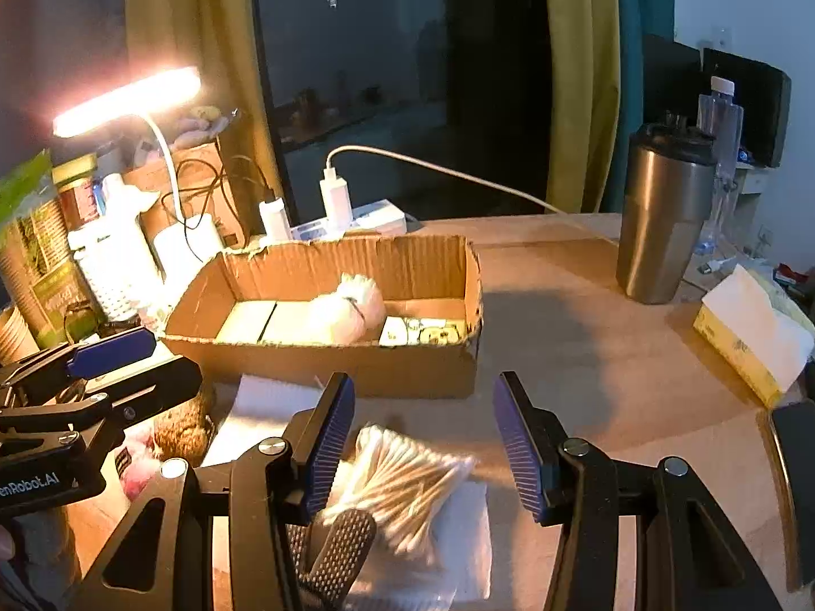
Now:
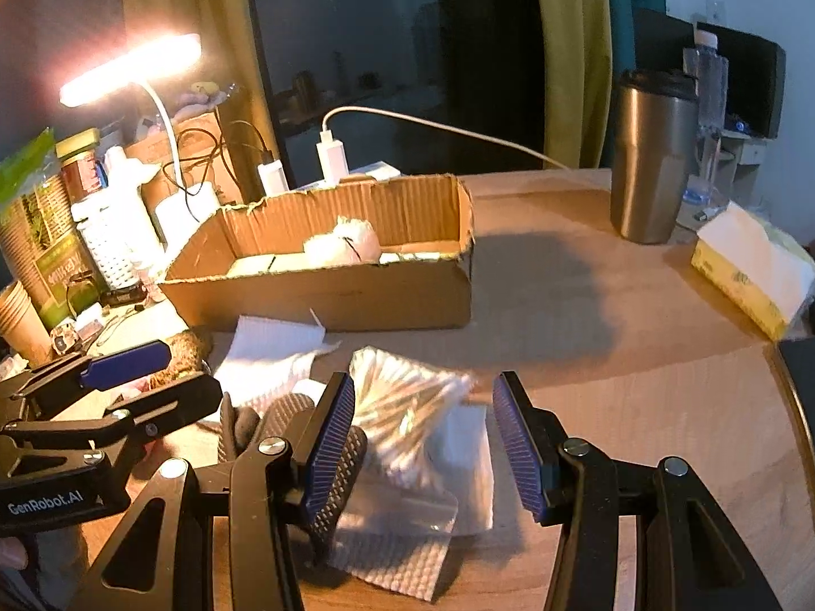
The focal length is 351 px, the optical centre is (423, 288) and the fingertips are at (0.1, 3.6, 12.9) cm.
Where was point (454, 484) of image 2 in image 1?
[456, 560]
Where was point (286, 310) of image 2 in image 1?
[290, 374]
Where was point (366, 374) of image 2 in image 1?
[372, 454]
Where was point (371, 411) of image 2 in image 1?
[379, 494]
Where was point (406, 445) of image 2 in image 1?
[412, 525]
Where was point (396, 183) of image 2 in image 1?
[403, 240]
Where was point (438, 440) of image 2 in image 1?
[442, 520]
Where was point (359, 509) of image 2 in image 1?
[368, 578]
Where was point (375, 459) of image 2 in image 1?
[383, 541]
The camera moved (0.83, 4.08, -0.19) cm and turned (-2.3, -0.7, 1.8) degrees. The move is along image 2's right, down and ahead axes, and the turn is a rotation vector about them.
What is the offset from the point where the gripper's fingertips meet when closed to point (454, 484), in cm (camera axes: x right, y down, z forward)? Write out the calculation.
Same point in image 1: (456, 560)
Lens distortion: too large to triangulate
Depth ≈ 14.7 cm
Right of the camera ≈ 1.5 cm
Down from the camera ≈ 9.3 cm
From the fingertips = (right, down, depth) - fingertips = (1.5, 9.3, 14.7) - (0.1, 3.6, 12.9) = (1.4, 5.7, 1.8) cm
If I closed now, would that point be between the fingertips? no
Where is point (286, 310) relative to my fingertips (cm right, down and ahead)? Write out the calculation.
Same point in image 1: (290, 374)
Lens distortion: too large to triangulate
Depth ≈ 24.3 cm
Right of the camera ≈ -10.1 cm
Down from the camera ≈ 1.6 cm
From the fingertips = (right, down, depth) - fingertips = (-10.1, 1.6, 24.3) - (0.1, 3.6, 12.9) = (-10.2, -2.0, 11.4) cm
If I closed now, would that point be between the fingertips? no
